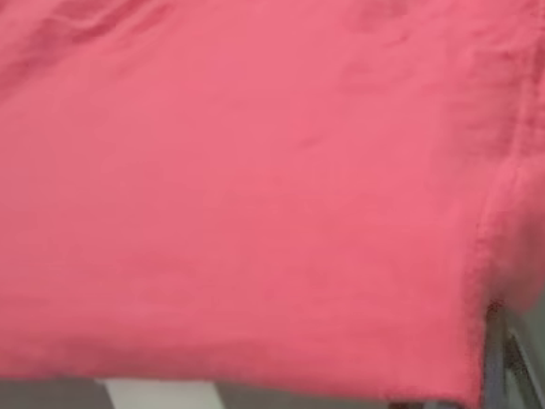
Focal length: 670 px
Query: Which would the camera see as farther away: pixel (446, 169) or pixel (255, 124)?
Result: Of pixel (446, 169) and pixel (255, 124), the more remote from the camera is pixel (255, 124).
Query: Find the red garment. Give the pixel, then the depth in centimetres.
Result: (206, 142), 23.8 cm
